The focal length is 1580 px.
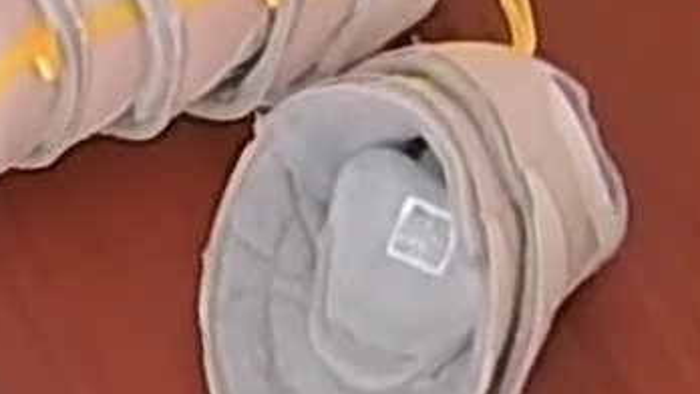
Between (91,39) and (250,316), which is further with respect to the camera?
(250,316)

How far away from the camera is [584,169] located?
0.50 m

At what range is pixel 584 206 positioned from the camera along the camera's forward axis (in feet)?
1.62

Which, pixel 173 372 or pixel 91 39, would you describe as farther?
pixel 173 372

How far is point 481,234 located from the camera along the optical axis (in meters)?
0.46

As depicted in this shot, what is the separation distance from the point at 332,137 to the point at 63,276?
0.337ft

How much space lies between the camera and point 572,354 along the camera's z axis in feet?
1.73

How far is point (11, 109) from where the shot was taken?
1.547ft

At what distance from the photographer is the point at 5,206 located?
53.8 centimetres

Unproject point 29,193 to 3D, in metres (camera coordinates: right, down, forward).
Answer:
(-0.110, -0.001, 0.538)

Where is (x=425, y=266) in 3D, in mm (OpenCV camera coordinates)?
(24, 22, 510)

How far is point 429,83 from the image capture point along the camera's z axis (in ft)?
1.57

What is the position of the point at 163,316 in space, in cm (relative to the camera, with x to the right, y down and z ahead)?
(-6.2, 4.0, 52.5)

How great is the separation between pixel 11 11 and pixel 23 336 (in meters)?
0.12

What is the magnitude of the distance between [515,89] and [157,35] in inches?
4.39

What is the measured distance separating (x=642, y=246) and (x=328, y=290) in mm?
108

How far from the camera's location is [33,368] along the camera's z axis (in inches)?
20.73

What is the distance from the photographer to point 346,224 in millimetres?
522

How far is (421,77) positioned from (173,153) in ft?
0.33

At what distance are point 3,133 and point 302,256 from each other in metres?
0.11
